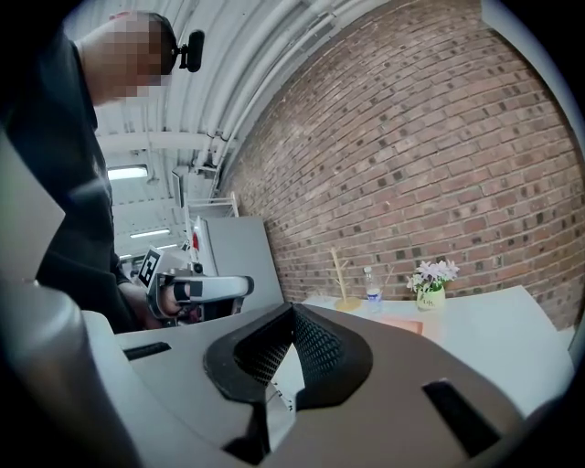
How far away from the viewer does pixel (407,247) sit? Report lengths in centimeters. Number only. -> 52.9
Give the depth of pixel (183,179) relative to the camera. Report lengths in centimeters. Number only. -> 183.3
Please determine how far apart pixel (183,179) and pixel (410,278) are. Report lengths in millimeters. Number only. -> 2891
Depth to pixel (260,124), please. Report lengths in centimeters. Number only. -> 118.7
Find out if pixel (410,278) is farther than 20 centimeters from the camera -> Yes.
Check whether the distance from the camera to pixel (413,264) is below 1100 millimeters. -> Yes.
